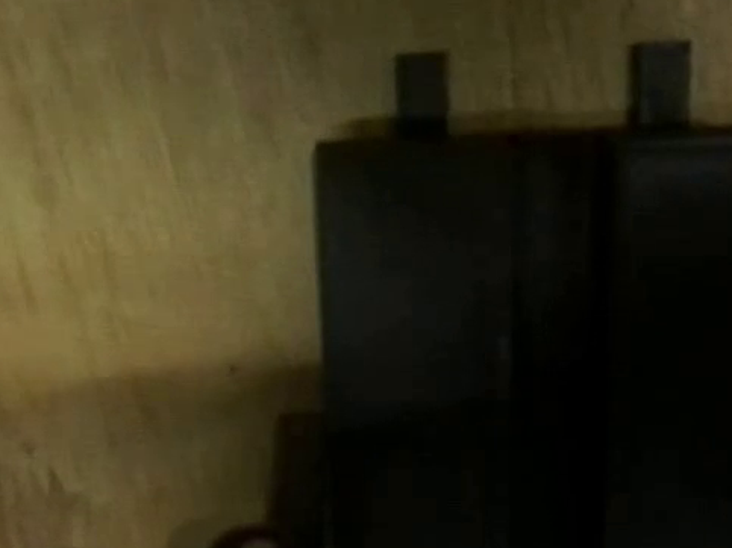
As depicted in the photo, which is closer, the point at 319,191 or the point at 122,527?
the point at 319,191

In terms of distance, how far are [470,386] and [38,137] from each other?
0.08m

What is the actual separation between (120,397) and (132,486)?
0.64 inches

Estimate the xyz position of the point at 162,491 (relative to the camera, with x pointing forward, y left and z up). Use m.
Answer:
(0.186, 0.034, -0.037)

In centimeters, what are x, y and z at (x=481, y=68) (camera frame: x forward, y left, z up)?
(16.7, -1.7, 3.0)

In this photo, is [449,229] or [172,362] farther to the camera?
[172,362]

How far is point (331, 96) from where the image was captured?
0.17 metres

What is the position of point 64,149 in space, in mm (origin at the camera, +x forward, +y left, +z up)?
(172, 47, 19)

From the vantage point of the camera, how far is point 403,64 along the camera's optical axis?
166 mm

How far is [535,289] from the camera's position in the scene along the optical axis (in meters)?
0.16

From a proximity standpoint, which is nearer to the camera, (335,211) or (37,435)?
(335,211)

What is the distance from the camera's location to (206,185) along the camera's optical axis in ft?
0.57

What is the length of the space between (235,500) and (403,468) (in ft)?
0.13

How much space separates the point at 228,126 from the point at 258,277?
2.4cm

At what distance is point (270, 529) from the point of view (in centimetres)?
12.3

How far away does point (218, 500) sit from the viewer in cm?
18.6

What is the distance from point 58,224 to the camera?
0.573 feet

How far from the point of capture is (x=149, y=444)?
0.18 metres

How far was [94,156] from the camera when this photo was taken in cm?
17.2

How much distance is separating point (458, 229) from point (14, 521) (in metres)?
0.09
